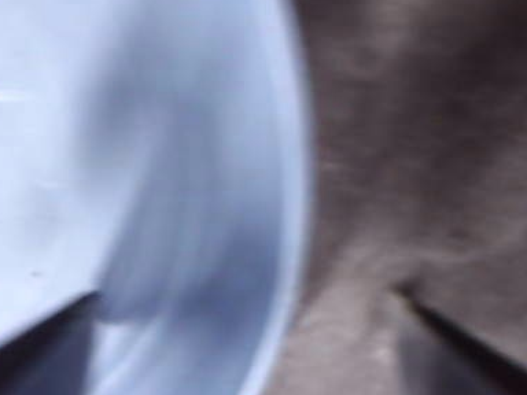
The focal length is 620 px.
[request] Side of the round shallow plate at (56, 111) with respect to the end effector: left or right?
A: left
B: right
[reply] A
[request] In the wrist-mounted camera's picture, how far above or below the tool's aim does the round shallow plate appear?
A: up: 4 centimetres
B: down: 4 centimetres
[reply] A
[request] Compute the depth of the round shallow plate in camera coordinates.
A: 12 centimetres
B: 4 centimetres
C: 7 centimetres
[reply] A
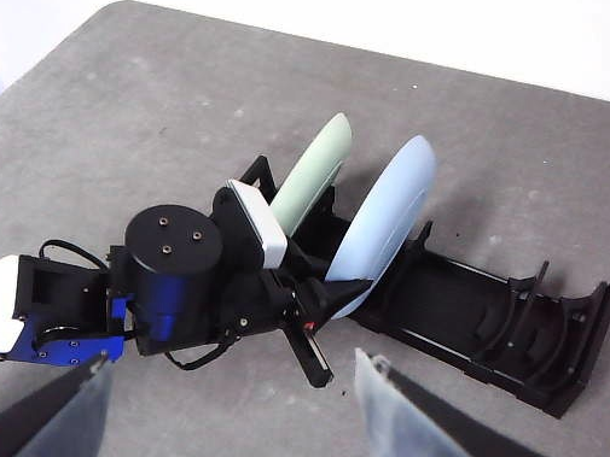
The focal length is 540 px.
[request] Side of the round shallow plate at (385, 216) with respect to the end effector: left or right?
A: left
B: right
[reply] B
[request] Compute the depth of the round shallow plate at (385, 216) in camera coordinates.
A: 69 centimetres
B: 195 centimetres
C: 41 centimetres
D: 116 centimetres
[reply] C
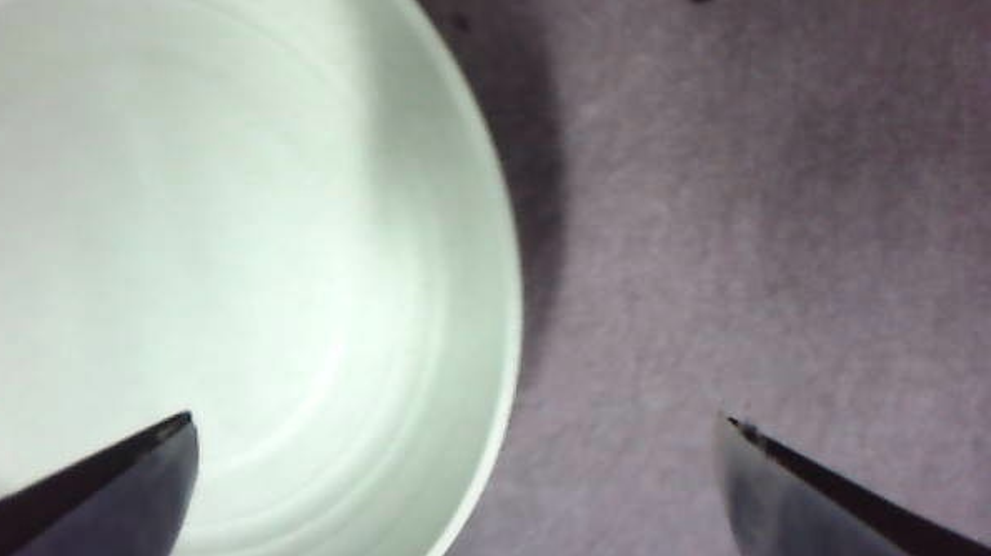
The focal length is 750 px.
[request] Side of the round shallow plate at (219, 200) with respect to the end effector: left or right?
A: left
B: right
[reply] A
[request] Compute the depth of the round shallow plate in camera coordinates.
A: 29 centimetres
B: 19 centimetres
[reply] B
